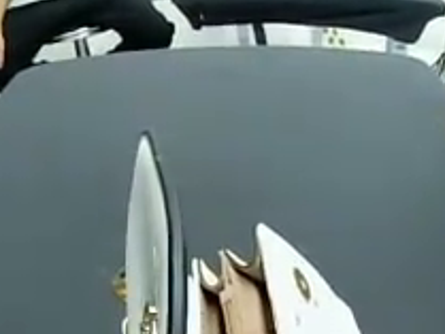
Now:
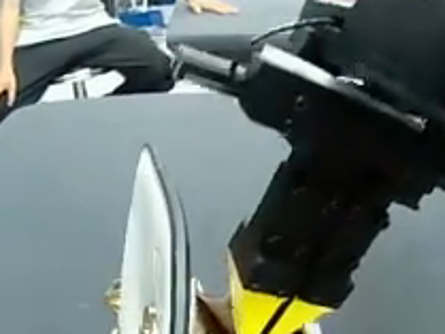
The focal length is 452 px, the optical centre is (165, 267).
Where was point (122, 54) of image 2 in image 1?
[119, 13]
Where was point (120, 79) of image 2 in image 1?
[118, 38]
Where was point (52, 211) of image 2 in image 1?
[66, 173]
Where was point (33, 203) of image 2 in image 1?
[45, 166]
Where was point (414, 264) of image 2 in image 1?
[437, 221]
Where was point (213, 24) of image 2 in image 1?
out of view
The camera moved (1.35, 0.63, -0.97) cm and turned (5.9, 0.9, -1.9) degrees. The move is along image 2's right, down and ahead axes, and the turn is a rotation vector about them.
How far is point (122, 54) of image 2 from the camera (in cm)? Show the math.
Same point in image 1: (119, 13)
Lens distortion: too large to triangulate
Depth ≈ 143.1 cm
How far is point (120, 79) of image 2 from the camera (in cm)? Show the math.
Same point in image 1: (118, 38)
Lens distortion: too large to triangulate
Depth ≈ 152.8 cm
